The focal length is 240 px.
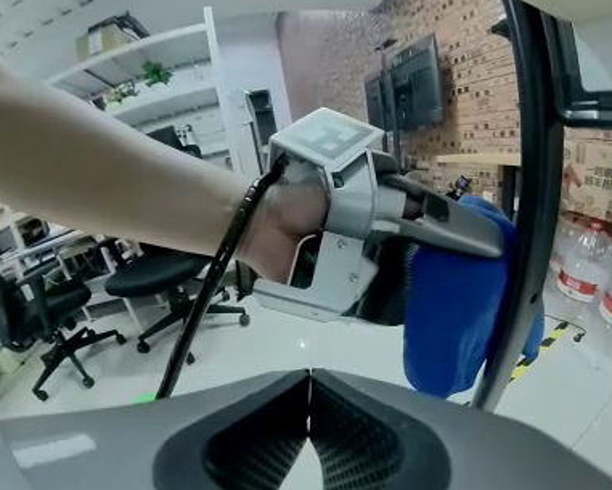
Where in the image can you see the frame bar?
(534,204)

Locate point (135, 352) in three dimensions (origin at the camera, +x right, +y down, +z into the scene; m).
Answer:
(-1.035, 0.641, 1.232)

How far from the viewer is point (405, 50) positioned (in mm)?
1708

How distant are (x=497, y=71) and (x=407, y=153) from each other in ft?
4.121

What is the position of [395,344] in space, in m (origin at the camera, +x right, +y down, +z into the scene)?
(0.400, 0.441, 0.995)

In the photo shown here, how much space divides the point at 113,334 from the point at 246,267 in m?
1.021

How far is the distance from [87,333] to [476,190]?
10.031ft

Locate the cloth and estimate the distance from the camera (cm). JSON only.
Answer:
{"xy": [453, 307], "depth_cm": 14.7}

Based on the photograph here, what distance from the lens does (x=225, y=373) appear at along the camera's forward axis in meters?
1.016

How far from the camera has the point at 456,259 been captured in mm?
150

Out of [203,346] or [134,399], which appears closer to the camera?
[134,399]

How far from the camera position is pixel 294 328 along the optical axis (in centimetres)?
125.4

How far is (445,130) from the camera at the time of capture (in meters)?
1.843

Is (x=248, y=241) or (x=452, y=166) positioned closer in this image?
(x=248, y=241)

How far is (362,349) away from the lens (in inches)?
39.87

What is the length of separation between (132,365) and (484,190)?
2.658m

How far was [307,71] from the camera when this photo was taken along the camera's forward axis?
4183 mm

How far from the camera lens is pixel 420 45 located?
60.87 inches
